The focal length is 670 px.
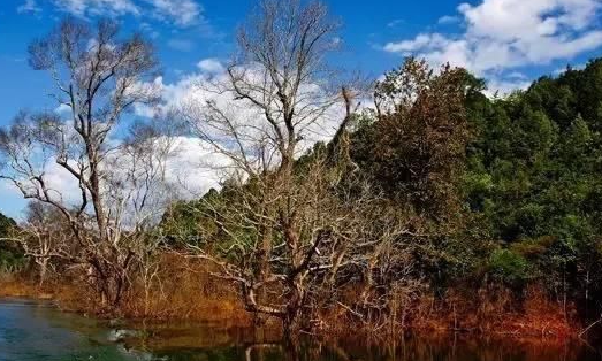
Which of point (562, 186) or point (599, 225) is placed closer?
point (599, 225)

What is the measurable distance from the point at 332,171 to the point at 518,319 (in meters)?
8.63

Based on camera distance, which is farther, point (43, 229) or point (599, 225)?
point (43, 229)

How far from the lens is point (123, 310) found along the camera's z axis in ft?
95.1

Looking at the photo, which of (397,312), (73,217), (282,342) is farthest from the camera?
(73,217)

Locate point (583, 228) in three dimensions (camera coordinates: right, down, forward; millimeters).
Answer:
(10176, 1725, 24595)

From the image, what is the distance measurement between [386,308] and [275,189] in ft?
21.2

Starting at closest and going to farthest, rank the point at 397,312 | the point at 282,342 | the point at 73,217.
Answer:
the point at 282,342 → the point at 397,312 → the point at 73,217

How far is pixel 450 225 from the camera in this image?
26.1 meters

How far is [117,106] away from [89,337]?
13.7 m

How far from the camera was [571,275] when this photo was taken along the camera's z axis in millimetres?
24646

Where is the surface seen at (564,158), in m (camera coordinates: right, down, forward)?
(14.75, -1.26, 38.12)

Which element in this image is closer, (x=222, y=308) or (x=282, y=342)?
(x=282, y=342)

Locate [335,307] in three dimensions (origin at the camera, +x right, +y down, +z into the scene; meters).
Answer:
(1.24, 4.59, 24.31)

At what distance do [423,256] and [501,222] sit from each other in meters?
5.58

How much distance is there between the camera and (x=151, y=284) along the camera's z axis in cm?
2925

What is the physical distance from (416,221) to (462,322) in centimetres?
416

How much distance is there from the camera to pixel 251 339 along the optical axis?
21667mm

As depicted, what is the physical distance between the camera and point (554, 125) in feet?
140

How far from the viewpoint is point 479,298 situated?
25.4 metres

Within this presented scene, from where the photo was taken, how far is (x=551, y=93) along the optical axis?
1832 inches

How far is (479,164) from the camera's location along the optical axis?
3972 cm

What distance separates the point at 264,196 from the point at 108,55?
499 inches
